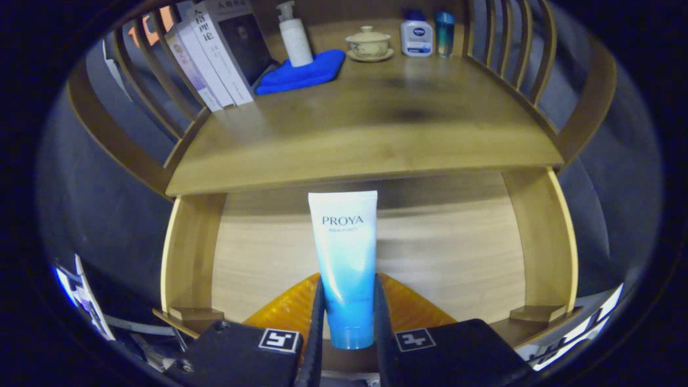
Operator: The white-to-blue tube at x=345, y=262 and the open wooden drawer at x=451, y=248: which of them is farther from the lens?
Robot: As for the white-to-blue tube at x=345, y=262 and the open wooden drawer at x=451, y=248, the farther away is the open wooden drawer.
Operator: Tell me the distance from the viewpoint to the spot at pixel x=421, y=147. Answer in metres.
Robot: From where the picture was taken, the spot at pixel x=421, y=147 is about 0.186 metres away.
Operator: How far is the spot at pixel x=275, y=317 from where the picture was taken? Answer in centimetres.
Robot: From the viewpoint of this photo, the spot at pixel x=275, y=317 is 8.1 centimetres away.
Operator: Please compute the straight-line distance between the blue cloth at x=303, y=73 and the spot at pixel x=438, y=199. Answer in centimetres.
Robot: The real-world distance between the blue cloth at x=303, y=73 and the spot at pixel x=438, y=199 is approximately 30.0 centimetres.
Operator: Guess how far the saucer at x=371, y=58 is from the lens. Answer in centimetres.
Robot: The camera sees the saucer at x=371, y=58 at a depth of 29.6 centimetres.
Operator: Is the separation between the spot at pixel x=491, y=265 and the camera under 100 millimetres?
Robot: no
